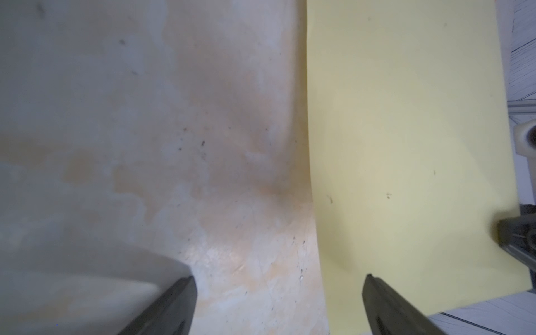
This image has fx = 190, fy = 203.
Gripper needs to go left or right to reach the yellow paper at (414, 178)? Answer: Right.
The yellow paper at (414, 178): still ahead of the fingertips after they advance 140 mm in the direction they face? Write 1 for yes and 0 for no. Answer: 0
